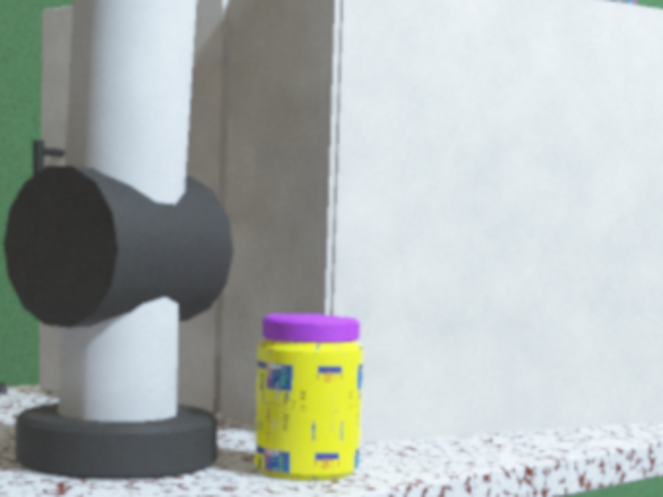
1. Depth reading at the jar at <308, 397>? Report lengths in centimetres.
About 82.9 centimetres from the camera.
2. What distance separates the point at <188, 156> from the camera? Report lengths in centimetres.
113.4 centimetres or so.
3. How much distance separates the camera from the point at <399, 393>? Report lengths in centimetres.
The camera is 101.6 centimetres from the point at <399, 393>.
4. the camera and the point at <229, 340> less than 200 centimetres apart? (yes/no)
Yes.
